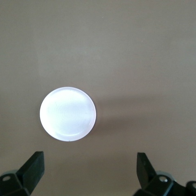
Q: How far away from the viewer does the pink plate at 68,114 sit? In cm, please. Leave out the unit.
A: 54.4
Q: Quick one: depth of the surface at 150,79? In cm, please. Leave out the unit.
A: 53.9
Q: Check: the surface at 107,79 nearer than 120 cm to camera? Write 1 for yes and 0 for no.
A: 1
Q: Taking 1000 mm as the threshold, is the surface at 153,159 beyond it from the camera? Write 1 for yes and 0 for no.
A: 0
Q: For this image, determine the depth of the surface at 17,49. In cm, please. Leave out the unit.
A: 51.2
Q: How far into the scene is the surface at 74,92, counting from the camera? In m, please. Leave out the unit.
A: 0.531
